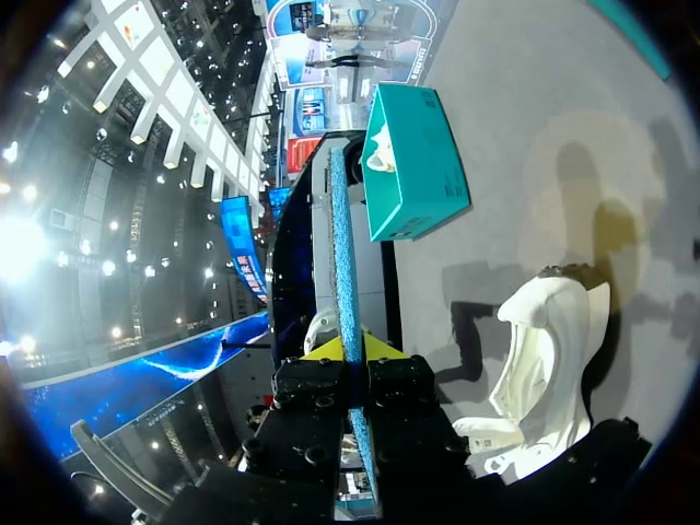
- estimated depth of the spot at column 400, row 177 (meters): 0.38
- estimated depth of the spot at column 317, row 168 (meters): 2.77
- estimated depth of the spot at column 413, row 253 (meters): 0.75
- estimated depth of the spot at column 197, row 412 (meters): 4.28
